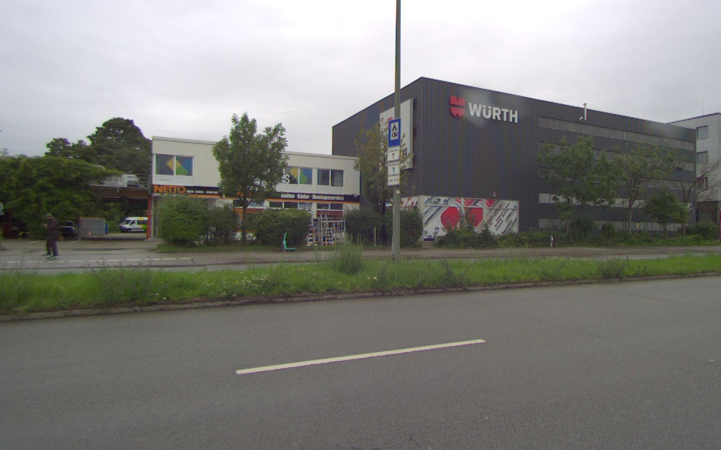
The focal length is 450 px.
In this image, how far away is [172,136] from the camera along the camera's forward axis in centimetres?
3615

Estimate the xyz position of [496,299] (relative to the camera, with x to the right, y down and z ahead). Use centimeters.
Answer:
(247, 129, 809)

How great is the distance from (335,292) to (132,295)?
10.9 ft

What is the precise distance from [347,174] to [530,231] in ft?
59.7

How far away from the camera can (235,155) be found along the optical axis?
24746mm

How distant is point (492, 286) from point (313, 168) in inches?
1356

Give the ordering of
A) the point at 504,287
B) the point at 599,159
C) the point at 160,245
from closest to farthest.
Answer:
the point at 504,287
the point at 160,245
the point at 599,159

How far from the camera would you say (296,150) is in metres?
42.0

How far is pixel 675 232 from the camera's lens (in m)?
42.2

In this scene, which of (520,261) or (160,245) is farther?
(160,245)

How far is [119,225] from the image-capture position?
75.2 meters

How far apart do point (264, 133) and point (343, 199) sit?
59.3 ft

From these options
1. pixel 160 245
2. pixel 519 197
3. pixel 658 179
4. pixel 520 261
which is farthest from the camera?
pixel 658 179

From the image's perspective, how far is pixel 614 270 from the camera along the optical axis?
1175 cm

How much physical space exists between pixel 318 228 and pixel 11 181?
2355cm

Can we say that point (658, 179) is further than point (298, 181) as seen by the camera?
Yes

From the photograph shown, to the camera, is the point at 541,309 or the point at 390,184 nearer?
the point at 541,309

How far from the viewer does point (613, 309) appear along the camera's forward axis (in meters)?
7.42

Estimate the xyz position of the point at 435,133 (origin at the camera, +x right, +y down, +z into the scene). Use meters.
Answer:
(5.88, -6.92, 34.98)

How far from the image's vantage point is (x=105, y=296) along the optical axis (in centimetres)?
685

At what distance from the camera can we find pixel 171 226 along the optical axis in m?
23.7

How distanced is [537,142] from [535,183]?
3.54m

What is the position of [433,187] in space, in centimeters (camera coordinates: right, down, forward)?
(574, -286, 3491)
